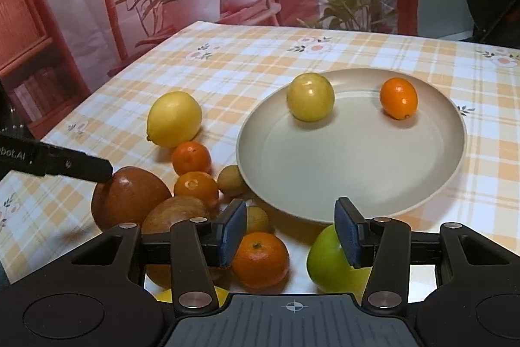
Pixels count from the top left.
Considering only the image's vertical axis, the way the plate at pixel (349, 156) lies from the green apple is up.
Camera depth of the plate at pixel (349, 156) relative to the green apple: farther.
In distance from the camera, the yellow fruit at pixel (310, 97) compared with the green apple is farther.
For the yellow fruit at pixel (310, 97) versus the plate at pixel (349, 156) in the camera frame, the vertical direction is up.
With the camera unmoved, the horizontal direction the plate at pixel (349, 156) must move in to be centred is left.
